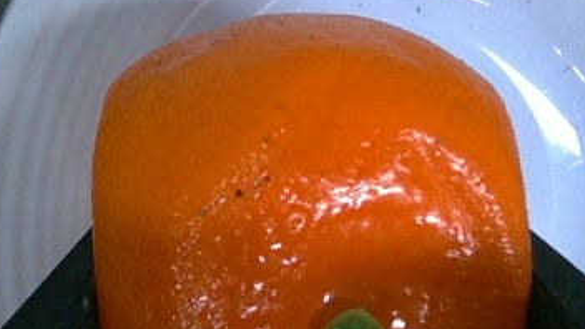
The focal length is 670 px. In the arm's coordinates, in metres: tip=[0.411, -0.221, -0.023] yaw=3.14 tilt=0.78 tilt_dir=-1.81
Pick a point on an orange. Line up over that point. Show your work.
Orange: at (313, 228)
Going straight down, the gripper lands at: (307, 226)
Gap right in the picture ≈ -0.009 m
Gap up in the picture ≈ -0.001 m
Picture right, in the arm's axes = (cos(yaw), sin(yaw)) = (cos(3.14), sin(3.14)) = (-1.000, 0.002)
Picture up, in the arm's axes = (-sin(yaw), cos(yaw)) = (-0.002, -1.000)
Move = gap right × picture right + gap up × picture up = -0.009 × (-1.000, 0.002) + (-0.001) × (-0.002, -1.000) = (0.009, 0.001) m
New position = tip + move = (0.411, -0.221) + (0.009, 0.001) = (0.420, -0.220) m
Length of the move = √(0.009² + 0.001²) = 0.009 m
Lined up before the move (within 0.02 m)? 0.009 < 0.02, so yes
